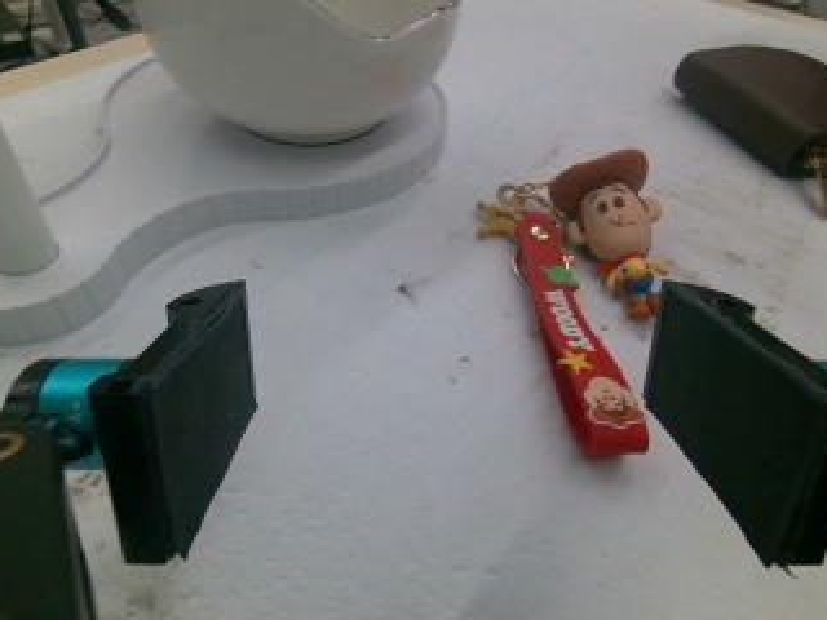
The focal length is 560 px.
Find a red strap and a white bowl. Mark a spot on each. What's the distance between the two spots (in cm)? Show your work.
Red strap: at (603, 412), depth ≈ 15.8 cm
White bowl: at (303, 68), depth ≈ 20.0 cm
Difference in the image plane ≈ 14.7 cm
Depth difference = 20.0 − 15.8 = 4.2 cm
Straight-line distance = √(difference in the image plane² + depth difference²) = √(14.7² + 4.2²) = 15.3 cm
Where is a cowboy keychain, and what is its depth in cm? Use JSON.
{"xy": [595, 213], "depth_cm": 22.0}
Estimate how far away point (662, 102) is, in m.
0.345
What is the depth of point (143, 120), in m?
0.259
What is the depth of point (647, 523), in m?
0.152
